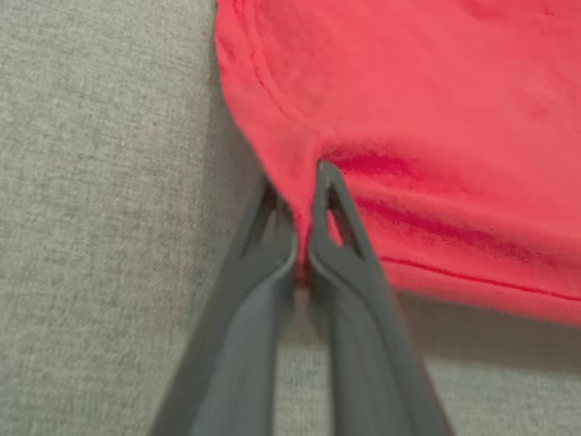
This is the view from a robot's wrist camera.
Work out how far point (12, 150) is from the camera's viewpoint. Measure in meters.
0.137 meters
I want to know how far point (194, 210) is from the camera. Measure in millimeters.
153 millimeters
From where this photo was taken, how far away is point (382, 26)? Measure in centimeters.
22.8 centimeters
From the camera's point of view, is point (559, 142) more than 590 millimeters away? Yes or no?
No
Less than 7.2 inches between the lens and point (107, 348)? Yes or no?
Yes
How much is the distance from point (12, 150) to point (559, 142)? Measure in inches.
8.8 inches
